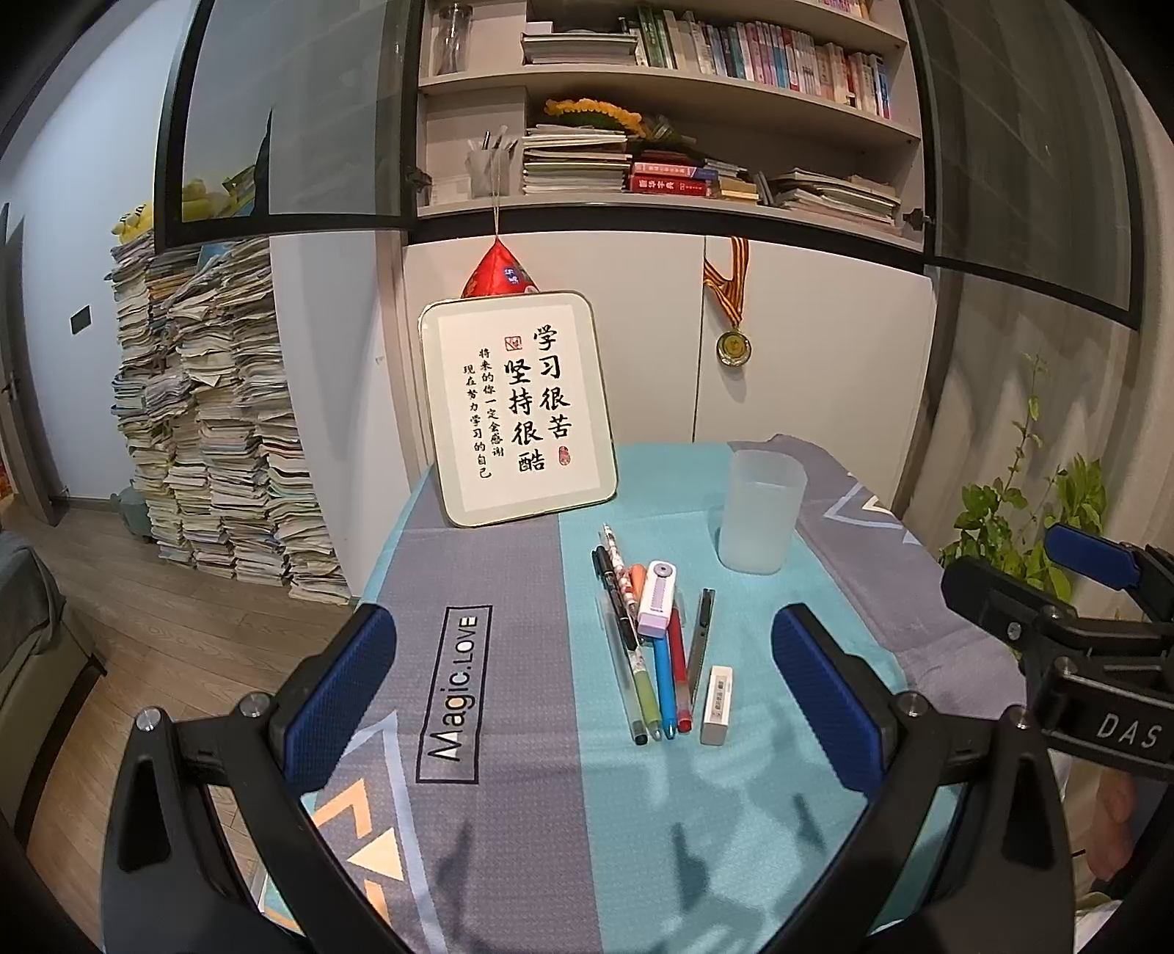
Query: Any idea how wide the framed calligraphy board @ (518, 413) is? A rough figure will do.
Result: 19 cm
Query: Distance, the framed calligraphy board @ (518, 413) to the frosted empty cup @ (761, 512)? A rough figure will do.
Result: 26 cm
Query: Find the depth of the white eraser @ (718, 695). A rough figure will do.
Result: 27 cm
